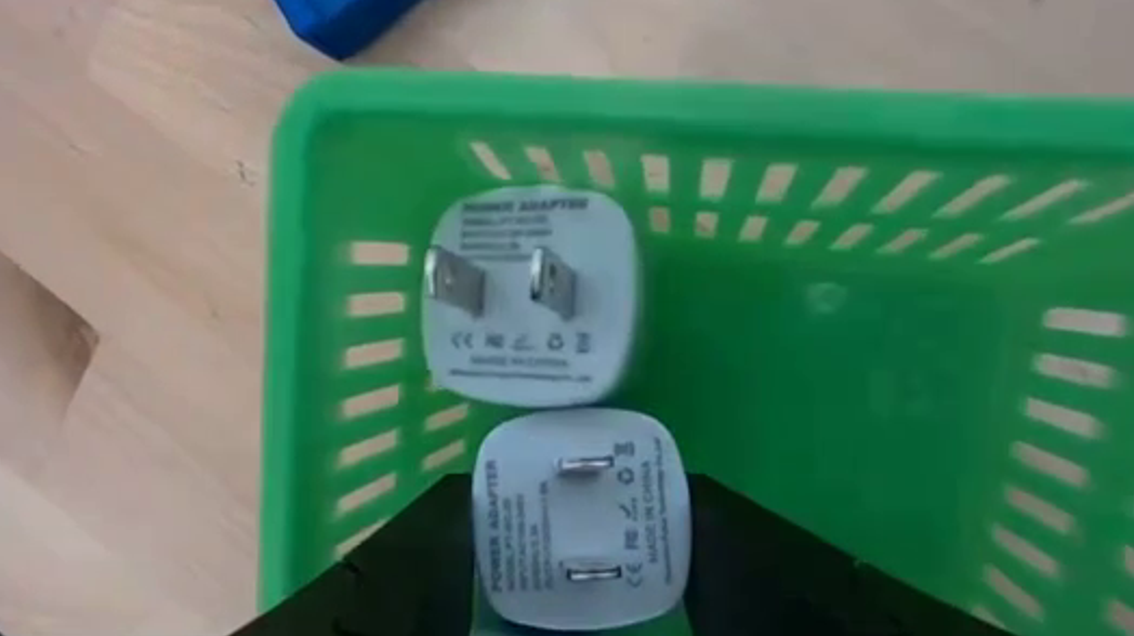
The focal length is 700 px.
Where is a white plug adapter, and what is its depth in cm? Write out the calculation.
Position in the image: (533, 273)
Opposite edges: (531, 187), (531, 407)
Apparent size = 407 - 187 = 220 px
Real size ≈ 2.8 cm
Depth = focal length × real size / apparent size = 700 × 2.8 / 220 = 8.9 cm
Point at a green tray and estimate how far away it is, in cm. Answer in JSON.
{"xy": [918, 366], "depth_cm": 11.8}
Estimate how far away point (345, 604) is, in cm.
6.5
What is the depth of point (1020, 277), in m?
0.109
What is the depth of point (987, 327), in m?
0.114
